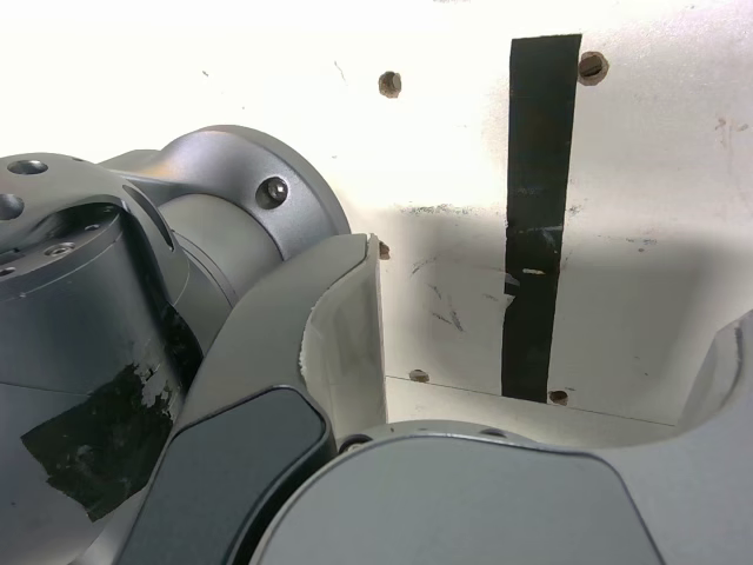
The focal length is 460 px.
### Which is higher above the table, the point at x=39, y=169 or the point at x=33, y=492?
The point at x=33, y=492

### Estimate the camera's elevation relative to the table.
16.7 cm

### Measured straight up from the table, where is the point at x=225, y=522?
14.3 cm

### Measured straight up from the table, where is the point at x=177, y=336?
8.6 cm

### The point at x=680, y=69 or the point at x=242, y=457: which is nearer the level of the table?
The point at x=680, y=69

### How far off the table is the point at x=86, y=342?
11.1 cm

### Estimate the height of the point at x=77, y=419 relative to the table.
12.0 cm

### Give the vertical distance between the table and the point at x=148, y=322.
9.3 cm

